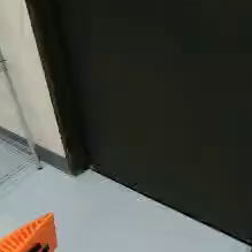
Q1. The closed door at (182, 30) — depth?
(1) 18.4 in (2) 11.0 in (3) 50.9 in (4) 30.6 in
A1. (4) 30.6 in

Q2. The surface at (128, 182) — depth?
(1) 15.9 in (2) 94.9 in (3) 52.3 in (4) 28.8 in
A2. (3) 52.3 in

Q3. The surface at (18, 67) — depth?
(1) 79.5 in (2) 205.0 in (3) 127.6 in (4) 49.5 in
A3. (4) 49.5 in

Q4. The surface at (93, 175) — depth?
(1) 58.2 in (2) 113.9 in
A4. (1) 58.2 in

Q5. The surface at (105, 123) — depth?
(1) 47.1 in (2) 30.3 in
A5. (1) 47.1 in

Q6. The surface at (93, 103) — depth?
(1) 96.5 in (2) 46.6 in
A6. (2) 46.6 in

